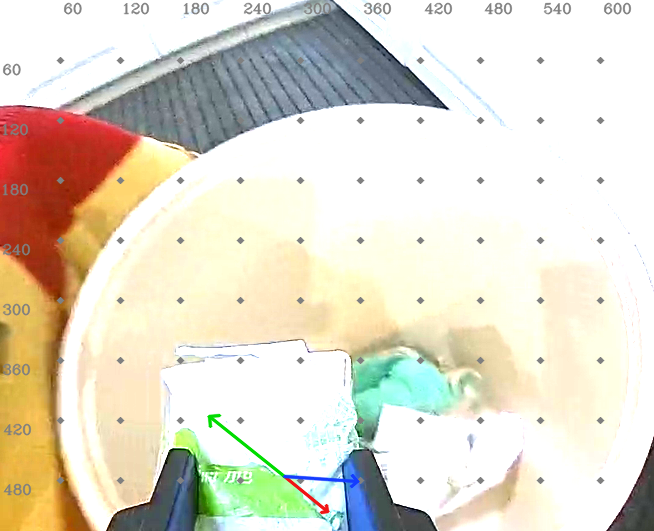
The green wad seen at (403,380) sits 41.2 cm from the camera.
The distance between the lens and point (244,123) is 108.5 cm.
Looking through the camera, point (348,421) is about 11.9 cm away.
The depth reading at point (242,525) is 10.2 cm.
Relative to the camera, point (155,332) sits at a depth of 28.0 cm.
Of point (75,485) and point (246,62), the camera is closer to point (75,485).
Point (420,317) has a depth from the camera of 40.2 cm.
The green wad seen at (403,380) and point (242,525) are 32.3 cm apart.
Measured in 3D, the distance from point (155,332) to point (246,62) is 112.0 cm.
